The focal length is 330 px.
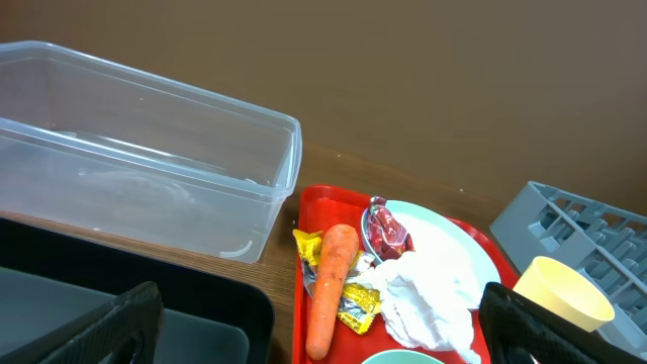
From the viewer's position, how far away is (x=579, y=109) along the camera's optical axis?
1.965 feet

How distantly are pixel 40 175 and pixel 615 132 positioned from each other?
0.872 metres

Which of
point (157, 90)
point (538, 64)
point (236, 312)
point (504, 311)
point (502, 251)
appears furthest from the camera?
point (538, 64)

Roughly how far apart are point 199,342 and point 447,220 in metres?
0.365

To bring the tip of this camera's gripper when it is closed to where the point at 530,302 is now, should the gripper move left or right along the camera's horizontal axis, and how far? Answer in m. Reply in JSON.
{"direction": "right", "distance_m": 0.050}

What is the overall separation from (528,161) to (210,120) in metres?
0.601

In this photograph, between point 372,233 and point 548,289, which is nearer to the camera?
point 548,289

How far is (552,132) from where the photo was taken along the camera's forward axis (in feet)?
2.036

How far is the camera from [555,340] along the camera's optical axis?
65 millimetres

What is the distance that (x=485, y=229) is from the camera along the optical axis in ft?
1.815

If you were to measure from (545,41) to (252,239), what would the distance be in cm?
57.5

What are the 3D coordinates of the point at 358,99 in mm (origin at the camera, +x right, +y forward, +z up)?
(61, 587, 150)

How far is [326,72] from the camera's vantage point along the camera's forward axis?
0.565m

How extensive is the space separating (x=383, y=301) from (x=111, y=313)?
0.873ft

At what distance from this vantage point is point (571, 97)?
58.7 cm

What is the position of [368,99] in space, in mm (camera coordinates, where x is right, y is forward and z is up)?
(80, 587, 150)

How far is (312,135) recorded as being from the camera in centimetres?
61.8

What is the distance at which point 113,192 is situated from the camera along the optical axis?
0.276 meters

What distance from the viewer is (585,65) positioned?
0.561m

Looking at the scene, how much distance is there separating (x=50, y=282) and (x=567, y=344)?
0.312 m

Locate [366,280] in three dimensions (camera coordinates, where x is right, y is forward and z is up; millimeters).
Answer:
(42, 321, -95)

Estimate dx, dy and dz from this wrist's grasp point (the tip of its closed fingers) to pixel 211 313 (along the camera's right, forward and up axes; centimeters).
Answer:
(-8.7, 16.1, -6.9)

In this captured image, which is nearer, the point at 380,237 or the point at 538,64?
the point at 380,237

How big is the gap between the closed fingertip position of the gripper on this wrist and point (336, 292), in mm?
207

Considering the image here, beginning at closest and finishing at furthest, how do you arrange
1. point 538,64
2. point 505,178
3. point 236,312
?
point 236,312 → point 538,64 → point 505,178

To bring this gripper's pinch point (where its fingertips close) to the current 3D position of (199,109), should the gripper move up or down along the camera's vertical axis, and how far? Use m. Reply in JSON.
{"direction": "up", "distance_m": 0.122}

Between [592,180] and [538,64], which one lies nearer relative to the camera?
[538,64]
